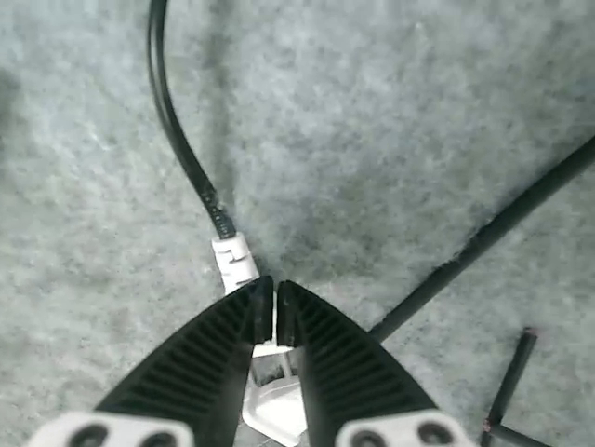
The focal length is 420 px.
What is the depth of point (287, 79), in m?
0.110
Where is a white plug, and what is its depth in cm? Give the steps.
Location: (233, 261)
Edge pixels: (219, 267), (251, 257)
Span in pixels = √((251 - 219)² + (267 - 257)²) = 34 px
Physical span ≈ 1.0 cm
Distance = focal length × physical span / span in pixels = 420 × 1.0 / 34 = 12.4 cm
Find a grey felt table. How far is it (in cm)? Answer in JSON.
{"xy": [418, 112], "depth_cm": 11.3}
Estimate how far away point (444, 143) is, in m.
0.116
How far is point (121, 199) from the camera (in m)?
0.127
